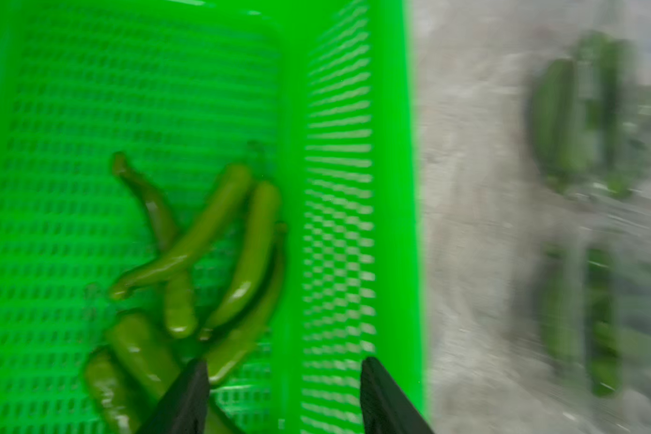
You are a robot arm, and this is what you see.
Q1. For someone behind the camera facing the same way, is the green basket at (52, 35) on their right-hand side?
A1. no

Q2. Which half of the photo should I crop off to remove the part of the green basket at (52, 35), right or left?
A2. left

